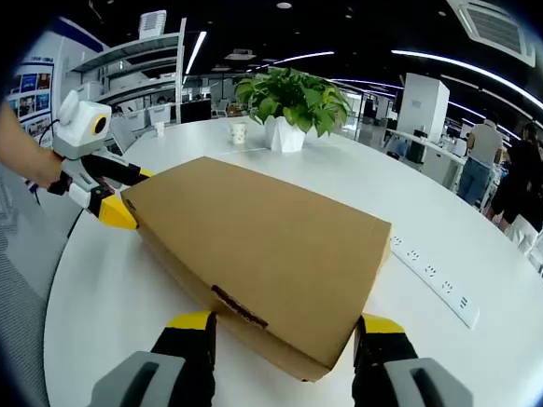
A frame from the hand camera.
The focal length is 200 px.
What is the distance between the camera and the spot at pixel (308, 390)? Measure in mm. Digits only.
109
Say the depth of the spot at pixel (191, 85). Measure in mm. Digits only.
5336
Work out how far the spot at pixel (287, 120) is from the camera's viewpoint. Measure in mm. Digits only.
529
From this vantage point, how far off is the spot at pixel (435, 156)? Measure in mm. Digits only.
2047
